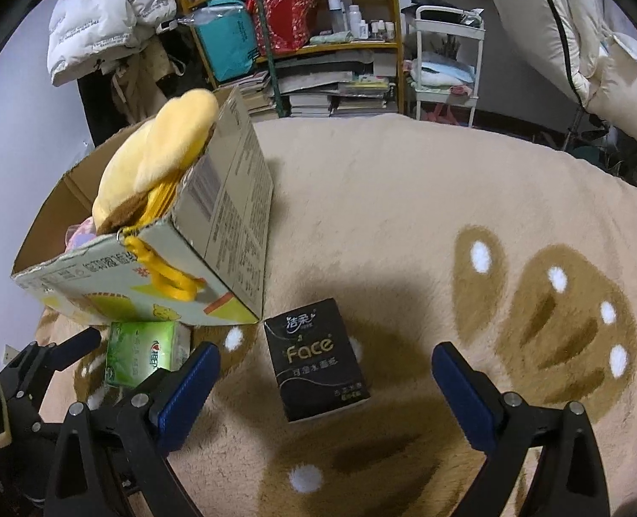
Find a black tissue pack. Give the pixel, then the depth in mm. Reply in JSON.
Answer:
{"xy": [321, 358], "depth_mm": 137}

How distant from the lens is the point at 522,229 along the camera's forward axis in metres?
0.18

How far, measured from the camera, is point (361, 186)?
9.37 inches

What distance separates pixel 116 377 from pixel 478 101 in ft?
4.79

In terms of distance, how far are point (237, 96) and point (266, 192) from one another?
0.295ft

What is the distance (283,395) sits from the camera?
0.13 m

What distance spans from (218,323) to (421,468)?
0.17 meters

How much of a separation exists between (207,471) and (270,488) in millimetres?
47

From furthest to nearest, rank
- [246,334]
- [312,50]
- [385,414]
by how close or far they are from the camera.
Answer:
[312,50], [246,334], [385,414]

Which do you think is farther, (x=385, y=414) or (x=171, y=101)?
(x=385, y=414)

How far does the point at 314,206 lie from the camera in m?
0.23

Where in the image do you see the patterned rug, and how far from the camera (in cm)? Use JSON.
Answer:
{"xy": [413, 209], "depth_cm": 21.3}

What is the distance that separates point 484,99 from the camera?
891 millimetres

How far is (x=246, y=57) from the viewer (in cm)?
69.0

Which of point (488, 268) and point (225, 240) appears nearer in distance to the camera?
point (225, 240)

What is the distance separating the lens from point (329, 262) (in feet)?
0.65

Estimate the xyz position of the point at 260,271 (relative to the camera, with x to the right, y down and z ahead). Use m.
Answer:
(-0.042, 0.010, 0.187)

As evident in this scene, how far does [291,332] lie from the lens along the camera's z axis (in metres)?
0.15

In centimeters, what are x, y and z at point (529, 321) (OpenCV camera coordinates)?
(15.2, 4.3, 14.0)
